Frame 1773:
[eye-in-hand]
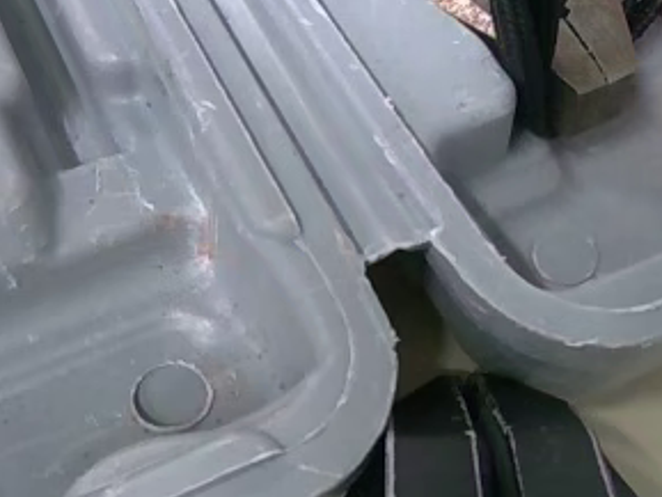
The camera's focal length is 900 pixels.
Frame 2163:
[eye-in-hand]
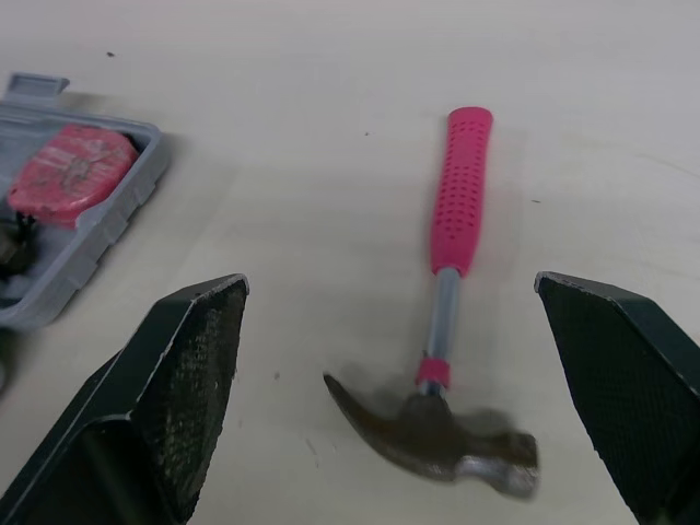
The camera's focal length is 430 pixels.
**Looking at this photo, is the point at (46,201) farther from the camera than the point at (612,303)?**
yep

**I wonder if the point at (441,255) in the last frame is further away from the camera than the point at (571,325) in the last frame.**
yep

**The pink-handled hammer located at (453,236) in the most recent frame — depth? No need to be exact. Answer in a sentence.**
The camera is 192 millimetres from the pink-handled hammer located at (453,236) in the most recent frame.

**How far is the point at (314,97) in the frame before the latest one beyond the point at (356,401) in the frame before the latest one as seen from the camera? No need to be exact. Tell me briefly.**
Approximately 22 millimetres.

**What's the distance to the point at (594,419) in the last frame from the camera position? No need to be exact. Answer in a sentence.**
I'd say 78 millimetres.

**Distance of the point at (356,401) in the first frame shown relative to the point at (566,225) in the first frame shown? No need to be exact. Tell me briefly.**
~41 millimetres

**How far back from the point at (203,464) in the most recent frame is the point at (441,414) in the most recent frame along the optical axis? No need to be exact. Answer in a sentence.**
My estimate is 71 millimetres.

